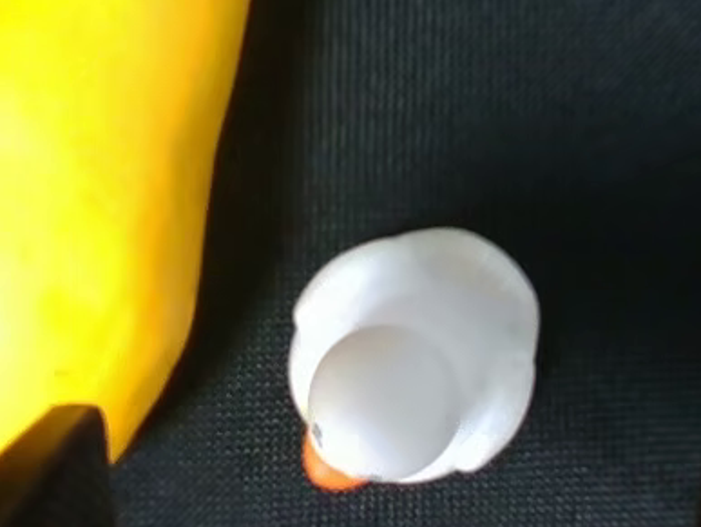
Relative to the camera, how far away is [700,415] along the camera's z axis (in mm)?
218

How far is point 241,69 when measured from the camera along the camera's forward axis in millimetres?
216

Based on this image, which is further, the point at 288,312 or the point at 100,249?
the point at 288,312

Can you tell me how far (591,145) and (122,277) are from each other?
9.7 centimetres

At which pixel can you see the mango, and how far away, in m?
(17,167), 0.168 m

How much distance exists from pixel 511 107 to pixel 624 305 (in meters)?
0.045

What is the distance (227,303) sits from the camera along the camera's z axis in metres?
0.219

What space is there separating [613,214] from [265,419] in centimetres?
8.0

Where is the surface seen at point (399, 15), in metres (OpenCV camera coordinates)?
(0.010, -0.049, 0.215)

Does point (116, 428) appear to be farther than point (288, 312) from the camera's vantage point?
No

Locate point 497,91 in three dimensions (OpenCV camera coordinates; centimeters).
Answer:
(2.9, -3.4, 21.6)

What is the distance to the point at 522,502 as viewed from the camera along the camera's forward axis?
221 mm

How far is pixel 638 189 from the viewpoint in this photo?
216 mm

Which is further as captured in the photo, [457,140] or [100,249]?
[457,140]

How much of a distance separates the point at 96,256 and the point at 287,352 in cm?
5.8

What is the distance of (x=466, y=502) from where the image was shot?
0.221 metres

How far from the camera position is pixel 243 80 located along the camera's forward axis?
8.52 inches

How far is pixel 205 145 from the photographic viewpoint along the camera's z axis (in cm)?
19.1
